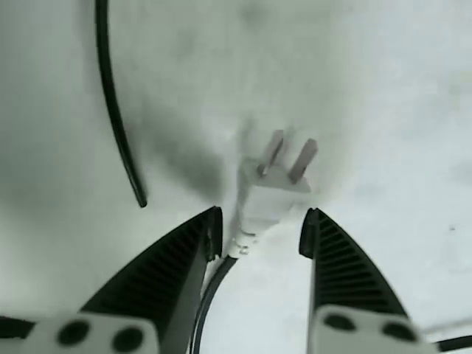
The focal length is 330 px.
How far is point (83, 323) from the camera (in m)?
0.07
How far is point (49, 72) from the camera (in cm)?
10.7
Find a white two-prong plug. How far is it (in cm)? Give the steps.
Position in the image: (273, 189)
Edge pixels: (239, 191), (306, 202)
Span in the image = sqrt((306 - 239)**2 + (202 - 191)**2) = 68 px
Physical span ~ 2.5 cm
Depth = focal length * physical span / span in the image = 330 * 2.5 / 68 = 12.1 cm
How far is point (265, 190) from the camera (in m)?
0.11
